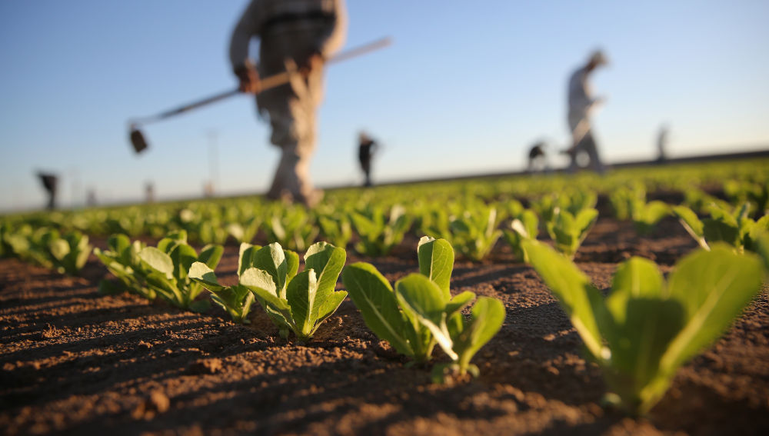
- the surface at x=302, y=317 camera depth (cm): 66.8
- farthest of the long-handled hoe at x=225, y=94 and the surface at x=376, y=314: long-handled hoe at x=225, y=94
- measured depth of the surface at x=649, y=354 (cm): 49.8
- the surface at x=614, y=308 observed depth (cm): 49.8
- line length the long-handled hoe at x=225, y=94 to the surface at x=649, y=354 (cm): 234.1
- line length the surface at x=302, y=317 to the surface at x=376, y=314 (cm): 12.1
